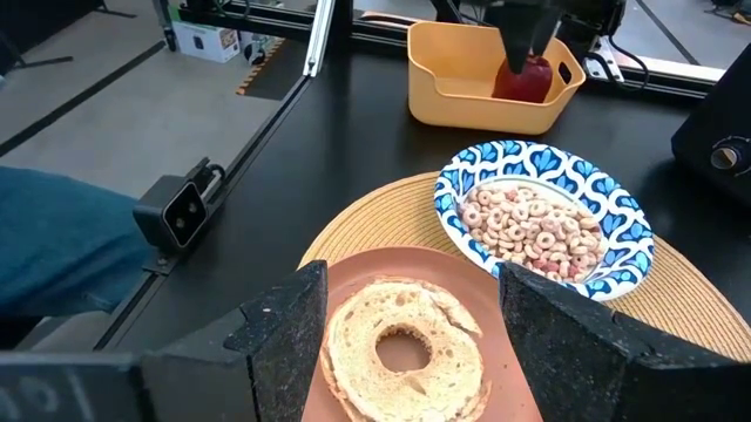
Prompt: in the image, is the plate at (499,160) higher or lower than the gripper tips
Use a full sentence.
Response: The plate at (499,160) is higher in the image.

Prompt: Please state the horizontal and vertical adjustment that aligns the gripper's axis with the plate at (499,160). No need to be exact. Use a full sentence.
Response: It's 0.11 m to the right and 0.03 m down in the gripper's frame.

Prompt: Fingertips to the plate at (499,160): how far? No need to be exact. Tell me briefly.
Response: The plate at (499,160) is 0.30 m away.

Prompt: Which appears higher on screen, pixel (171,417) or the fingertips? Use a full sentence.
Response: In the camera image, the fingertips appear higher than pixel (171,417).

